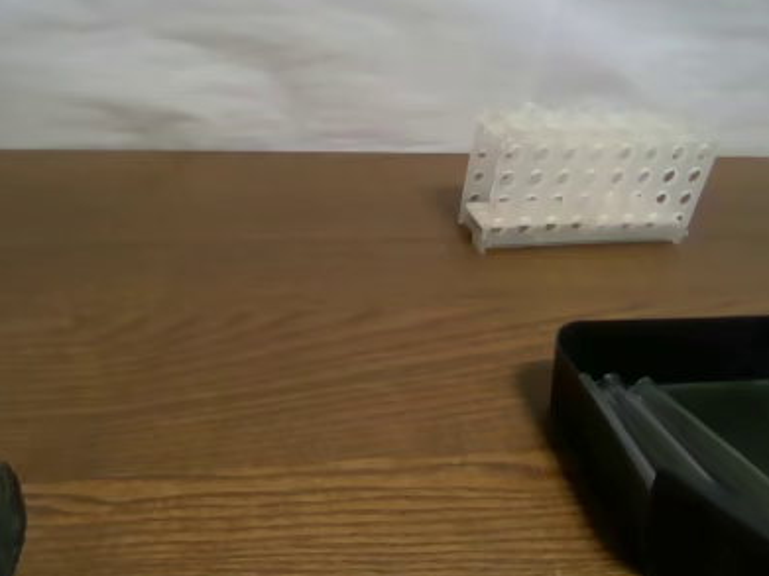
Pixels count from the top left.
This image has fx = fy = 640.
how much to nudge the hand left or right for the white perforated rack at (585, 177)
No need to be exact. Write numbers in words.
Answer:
seven inches right
